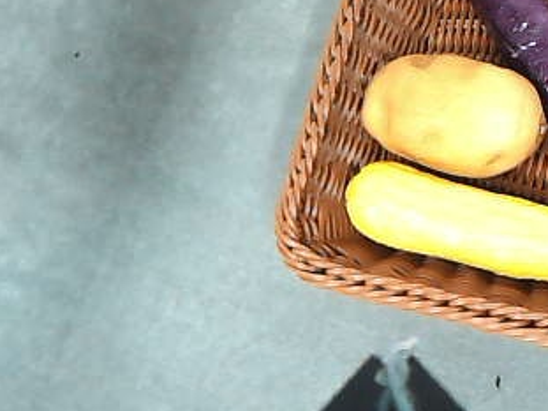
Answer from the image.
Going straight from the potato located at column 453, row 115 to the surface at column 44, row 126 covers 28.9 cm.
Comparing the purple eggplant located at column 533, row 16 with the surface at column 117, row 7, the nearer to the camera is the purple eggplant located at column 533, row 16.
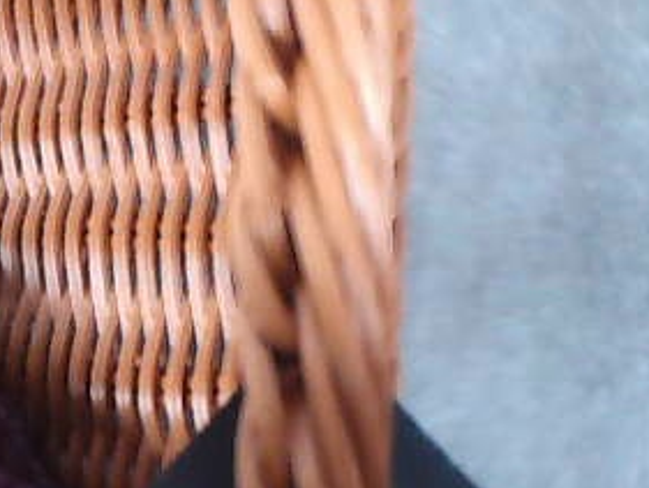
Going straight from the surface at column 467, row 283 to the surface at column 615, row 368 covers 3.3 cm.
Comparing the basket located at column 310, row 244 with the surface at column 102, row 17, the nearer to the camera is the basket located at column 310, row 244.
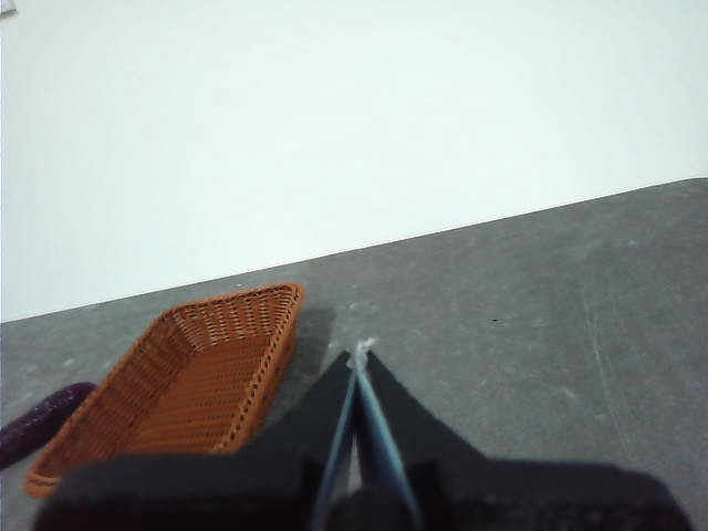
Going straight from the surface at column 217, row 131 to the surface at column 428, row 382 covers 50.1 cm.
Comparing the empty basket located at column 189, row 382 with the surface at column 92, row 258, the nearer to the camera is the empty basket located at column 189, row 382.
